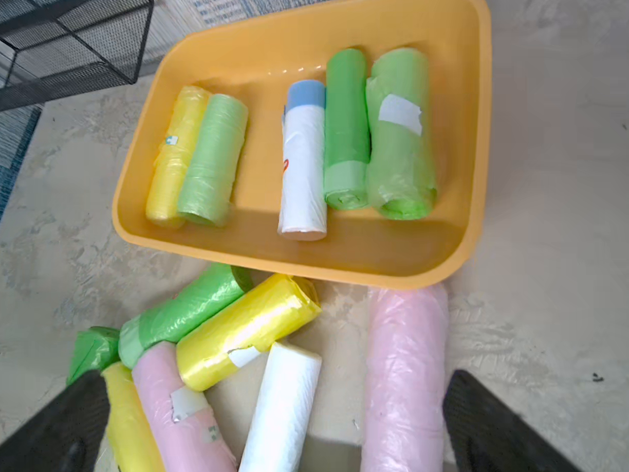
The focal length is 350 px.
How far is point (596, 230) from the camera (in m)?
0.255
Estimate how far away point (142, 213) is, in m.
0.391
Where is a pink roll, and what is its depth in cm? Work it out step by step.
Position in the image: (197, 456)
Opposite edges: (155, 440), (215, 419)
Apparent size = sqrt((215 - 155)^2 + (440 - 419)^2) = 64 px
Actual size ≈ 5.2 cm
Distance = focal length * actual size / apparent size = 350 * 5.2 / 64 = 28.4 cm
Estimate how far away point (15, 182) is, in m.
0.634
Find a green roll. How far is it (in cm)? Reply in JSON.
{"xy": [402, 191], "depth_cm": 26.4}
